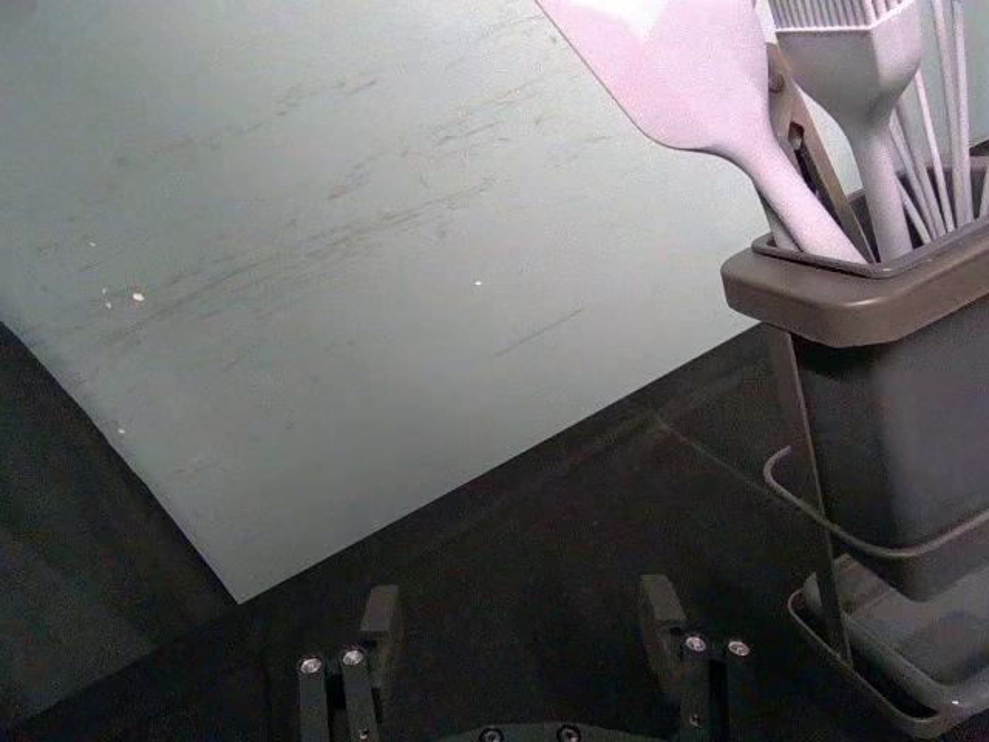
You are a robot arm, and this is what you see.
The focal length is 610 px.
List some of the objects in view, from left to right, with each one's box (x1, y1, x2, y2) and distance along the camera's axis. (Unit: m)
- pink spatula: [538, 0, 864, 263], 0.200 m
- dark gray utensil holder: [722, 220, 989, 600], 0.224 m
- tongs: [763, 43, 876, 263], 0.220 m

